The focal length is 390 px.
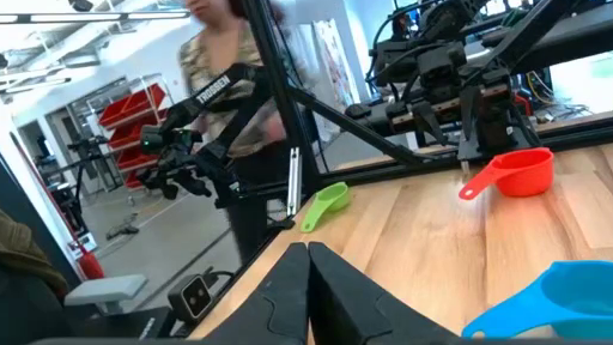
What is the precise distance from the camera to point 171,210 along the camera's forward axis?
405.2 centimetres

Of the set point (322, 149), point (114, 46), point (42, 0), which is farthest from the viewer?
point (114, 46)

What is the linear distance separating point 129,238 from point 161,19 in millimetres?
2874

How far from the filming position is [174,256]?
2740mm

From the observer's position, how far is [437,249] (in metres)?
0.482

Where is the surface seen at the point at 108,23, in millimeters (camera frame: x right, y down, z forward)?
(-2468, -1857, 4646)

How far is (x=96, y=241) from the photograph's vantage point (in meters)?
3.593

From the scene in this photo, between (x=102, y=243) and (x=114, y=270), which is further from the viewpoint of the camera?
(x=102, y=243)

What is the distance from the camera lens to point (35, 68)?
4.392 m

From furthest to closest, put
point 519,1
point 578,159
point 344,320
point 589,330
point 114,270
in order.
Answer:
point 114,270, point 519,1, point 578,159, point 589,330, point 344,320

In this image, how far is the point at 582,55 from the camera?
95.1 cm

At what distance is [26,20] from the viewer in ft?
13.572

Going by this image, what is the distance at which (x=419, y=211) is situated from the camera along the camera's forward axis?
1.958 ft

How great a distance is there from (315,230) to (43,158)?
466.3 centimetres

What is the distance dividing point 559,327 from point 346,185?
1.804ft

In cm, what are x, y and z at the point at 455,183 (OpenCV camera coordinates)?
(24.1, 1.9, 65.3)

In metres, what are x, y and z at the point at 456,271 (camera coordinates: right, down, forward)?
(0.162, 0.108, 0.430)

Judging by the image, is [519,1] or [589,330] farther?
[519,1]

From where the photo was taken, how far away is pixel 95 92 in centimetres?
447.5

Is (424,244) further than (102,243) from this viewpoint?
No

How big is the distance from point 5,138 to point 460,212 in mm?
3635

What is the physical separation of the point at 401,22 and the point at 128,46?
489.1 cm

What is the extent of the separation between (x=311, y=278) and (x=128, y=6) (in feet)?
18.466
